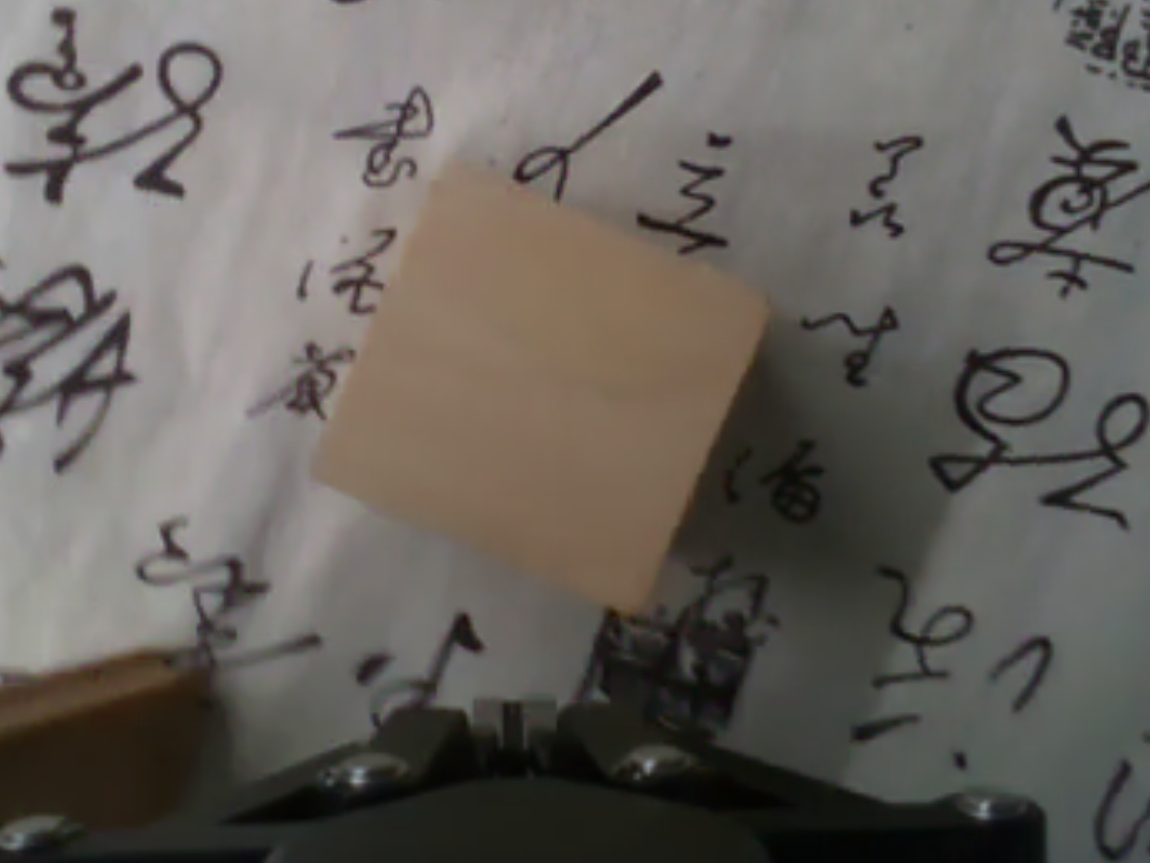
Q1. To pick up the block, how wide is it across in inches? Just the number.
A1. 2.4

Q2. Report the depth value at the block. Use inches. Just the number.
A2. 9.9

